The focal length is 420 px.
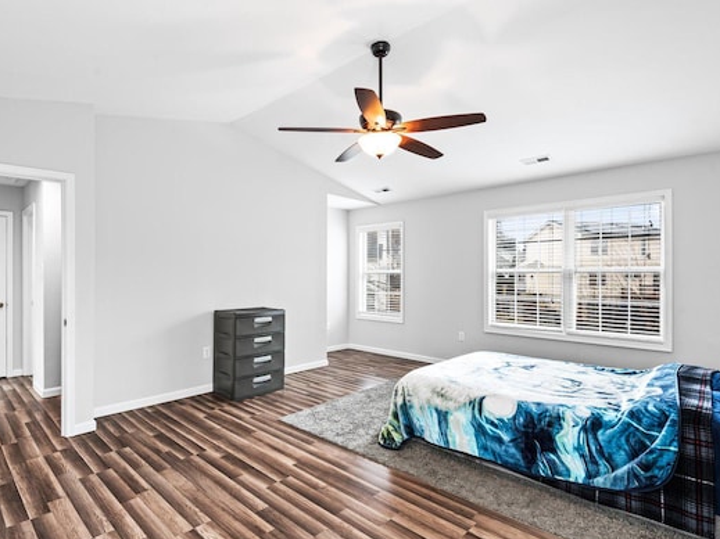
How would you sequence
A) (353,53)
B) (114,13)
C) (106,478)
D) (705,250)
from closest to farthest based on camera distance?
(114,13)
(106,478)
(353,53)
(705,250)

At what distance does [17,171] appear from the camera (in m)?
3.02

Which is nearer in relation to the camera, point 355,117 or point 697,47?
point 697,47

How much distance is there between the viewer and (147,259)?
13.2ft

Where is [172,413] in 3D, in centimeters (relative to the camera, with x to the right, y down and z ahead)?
(-174, 134, 380)

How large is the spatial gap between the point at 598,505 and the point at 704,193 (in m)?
3.13

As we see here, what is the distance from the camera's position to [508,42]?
289cm

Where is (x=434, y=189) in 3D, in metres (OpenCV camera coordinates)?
(0.98, -1.07, 5.64)

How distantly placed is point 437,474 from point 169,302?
3.00 metres

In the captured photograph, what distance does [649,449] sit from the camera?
2.21 meters

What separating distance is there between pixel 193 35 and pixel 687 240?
449cm

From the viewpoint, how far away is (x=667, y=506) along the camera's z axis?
7.22 feet

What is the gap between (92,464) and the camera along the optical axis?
2756mm

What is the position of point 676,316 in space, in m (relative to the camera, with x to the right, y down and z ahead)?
(2.99, 0.45, 4.13)

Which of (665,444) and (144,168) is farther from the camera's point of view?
(144,168)

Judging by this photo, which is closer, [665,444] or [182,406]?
[665,444]

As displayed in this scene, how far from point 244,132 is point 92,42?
2.44 m

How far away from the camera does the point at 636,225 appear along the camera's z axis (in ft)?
14.4

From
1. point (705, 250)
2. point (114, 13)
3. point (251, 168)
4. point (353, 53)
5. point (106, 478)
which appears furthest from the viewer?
point (251, 168)

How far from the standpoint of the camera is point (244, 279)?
4.84 m

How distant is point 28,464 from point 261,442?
61.1 inches

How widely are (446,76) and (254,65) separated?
57.6 inches

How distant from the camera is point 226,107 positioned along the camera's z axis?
400 centimetres
